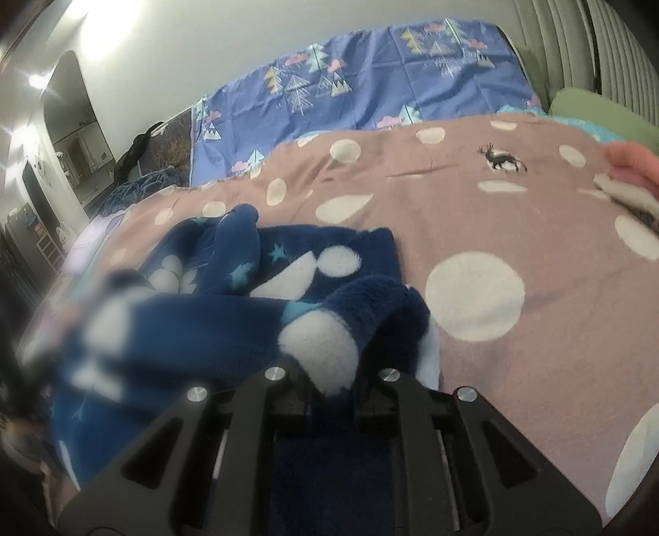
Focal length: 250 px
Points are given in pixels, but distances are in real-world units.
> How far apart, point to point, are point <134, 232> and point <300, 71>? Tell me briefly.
Roughly 84.1 cm in a straight line.
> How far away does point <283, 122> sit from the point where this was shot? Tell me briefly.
Approximately 87.2 cm.
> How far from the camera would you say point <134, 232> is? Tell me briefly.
It's roughly 61.7 cm from the lens.
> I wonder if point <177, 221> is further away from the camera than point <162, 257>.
Yes
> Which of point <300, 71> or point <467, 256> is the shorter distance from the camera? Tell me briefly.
Point <467, 256> is the nearer one.
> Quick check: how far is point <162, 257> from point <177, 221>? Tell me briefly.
44.5 cm or so.
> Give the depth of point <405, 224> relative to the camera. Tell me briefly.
Roughly 21.0 cm from the viewpoint.
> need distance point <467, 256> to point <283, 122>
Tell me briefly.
Close to 93.2 cm.
